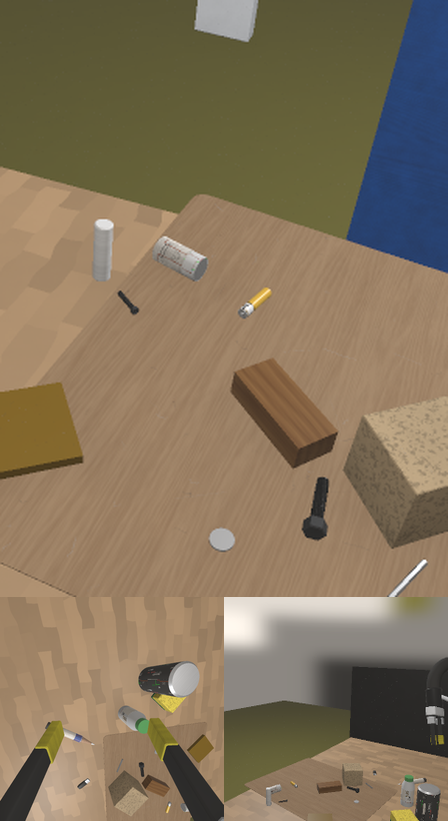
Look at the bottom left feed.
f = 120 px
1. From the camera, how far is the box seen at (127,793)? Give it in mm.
338 mm.
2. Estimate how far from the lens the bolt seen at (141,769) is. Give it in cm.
40.1 cm.
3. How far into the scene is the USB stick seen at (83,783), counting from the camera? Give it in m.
0.360 m.
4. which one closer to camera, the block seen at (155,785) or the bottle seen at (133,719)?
The bottle.
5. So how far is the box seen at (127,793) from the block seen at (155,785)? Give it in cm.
13.2 cm.
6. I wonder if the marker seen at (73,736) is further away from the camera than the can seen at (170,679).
Yep.
